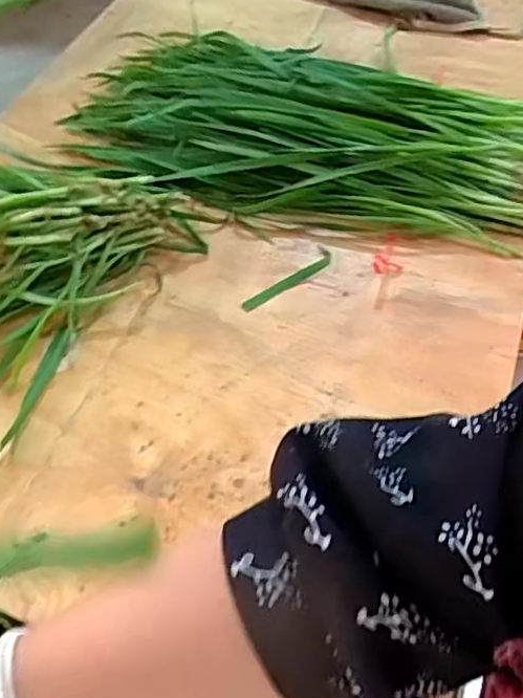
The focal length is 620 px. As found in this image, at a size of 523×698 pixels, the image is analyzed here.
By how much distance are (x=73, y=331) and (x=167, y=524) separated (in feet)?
0.60

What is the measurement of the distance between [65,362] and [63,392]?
2.8 cm

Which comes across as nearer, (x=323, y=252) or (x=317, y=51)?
(x=323, y=252)

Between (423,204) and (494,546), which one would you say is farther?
(423,204)

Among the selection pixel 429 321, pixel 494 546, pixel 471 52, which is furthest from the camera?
pixel 471 52

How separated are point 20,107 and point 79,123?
92 mm

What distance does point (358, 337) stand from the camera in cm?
50.7

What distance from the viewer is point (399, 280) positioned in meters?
0.54

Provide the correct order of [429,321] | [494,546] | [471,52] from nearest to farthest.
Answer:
[494,546], [429,321], [471,52]

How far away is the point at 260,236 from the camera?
584mm

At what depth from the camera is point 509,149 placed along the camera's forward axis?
56.0 centimetres

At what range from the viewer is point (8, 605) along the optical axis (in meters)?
0.42

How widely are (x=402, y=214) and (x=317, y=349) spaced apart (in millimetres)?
160

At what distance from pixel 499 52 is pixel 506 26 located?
0.158 feet

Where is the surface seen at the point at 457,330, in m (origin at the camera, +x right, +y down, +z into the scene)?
(0.160, -0.015, 0.505)

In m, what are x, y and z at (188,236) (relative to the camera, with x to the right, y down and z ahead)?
(-0.069, -0.107, 0.588)

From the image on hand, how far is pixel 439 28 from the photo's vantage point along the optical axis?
0.76 m

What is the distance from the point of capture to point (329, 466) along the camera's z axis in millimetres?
246

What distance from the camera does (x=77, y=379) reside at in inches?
20.05

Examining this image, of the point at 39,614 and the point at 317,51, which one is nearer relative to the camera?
the point at 39,614

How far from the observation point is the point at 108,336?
0.53 m

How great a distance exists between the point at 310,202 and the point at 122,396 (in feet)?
0.82

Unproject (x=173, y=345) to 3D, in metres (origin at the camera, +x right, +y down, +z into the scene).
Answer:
(-0.073, -0.003, 0.520)
